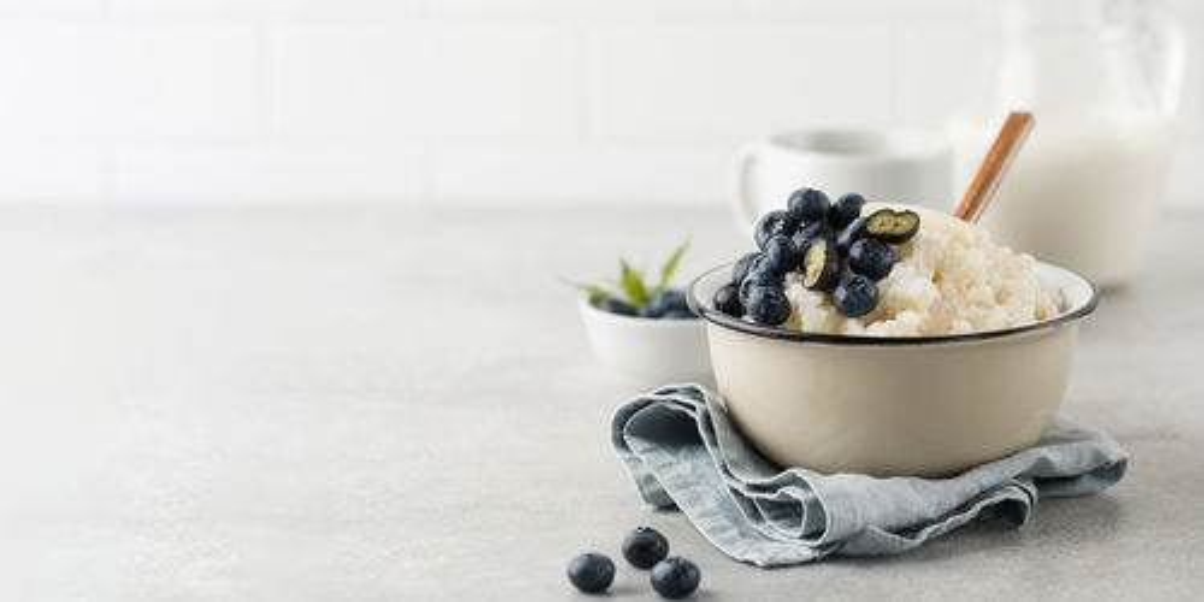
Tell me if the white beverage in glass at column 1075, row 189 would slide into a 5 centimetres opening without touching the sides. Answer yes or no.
No
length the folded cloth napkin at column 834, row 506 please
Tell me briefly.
About 16.3 centimetres, I think.
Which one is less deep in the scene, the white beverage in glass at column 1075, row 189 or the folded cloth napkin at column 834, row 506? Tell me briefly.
Looks like the folded cloth napkin.
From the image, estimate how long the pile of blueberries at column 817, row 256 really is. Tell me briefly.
Best guess, 7.5 centimetres.
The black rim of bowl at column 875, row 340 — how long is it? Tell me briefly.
Looks like 14.1 centimetres.
